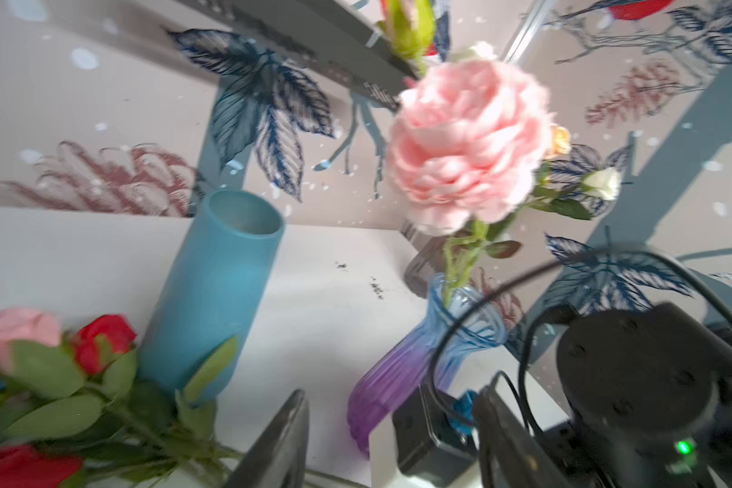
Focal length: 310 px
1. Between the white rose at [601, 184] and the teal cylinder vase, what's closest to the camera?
the teal cylinder vase
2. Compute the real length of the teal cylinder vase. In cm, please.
~19.9 cm
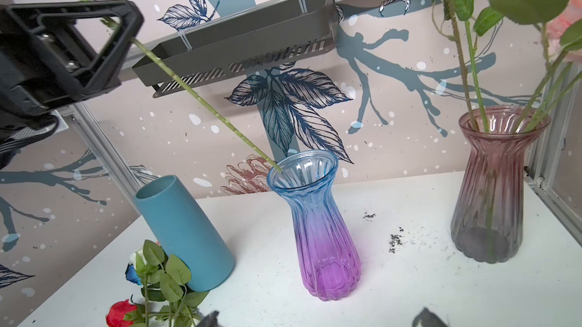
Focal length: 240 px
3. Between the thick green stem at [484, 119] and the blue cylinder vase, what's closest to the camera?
the thick green stem
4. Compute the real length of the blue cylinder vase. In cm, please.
~22.1 cm
